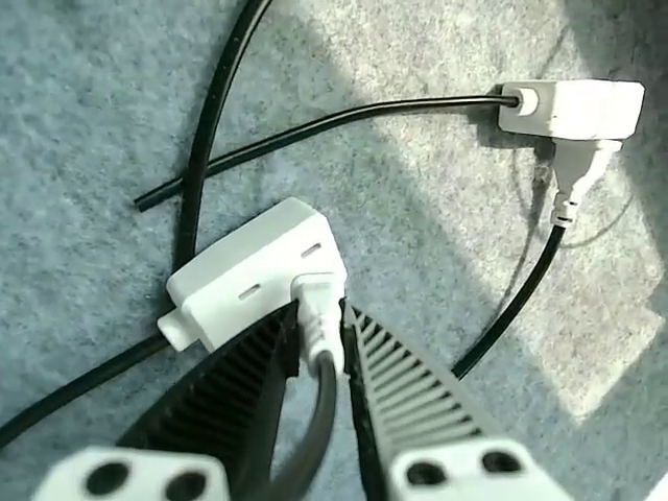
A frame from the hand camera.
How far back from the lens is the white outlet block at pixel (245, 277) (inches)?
5 in.
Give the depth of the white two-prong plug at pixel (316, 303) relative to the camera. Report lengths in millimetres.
124 mm.
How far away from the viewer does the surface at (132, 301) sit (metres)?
0.14 m.
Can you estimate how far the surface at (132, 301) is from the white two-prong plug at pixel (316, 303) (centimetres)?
6 cm.
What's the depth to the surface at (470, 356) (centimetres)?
22 cm.
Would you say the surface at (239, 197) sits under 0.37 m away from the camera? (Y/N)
Y.
